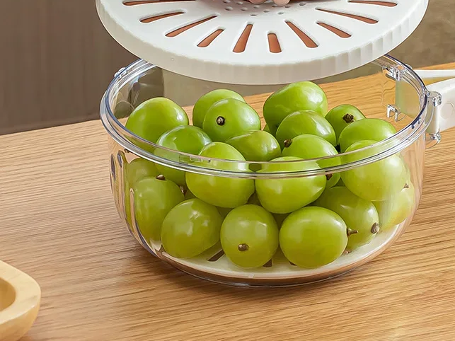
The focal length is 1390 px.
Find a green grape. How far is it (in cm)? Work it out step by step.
Location: (313, 237)
Edges: (280, 243), (346, 230)
Size in the image = √((346 − 280)² + (243 − 230)²) = 67 px
Real size ≈ 3.0 cm
Distance from the camera = focal length × real size ÷ size in the image = 1390 × 3.0 ÷ 67 = 62.2 cm
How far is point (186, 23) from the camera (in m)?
0.645
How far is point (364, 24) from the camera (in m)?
0.635
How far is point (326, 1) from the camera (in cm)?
66.5
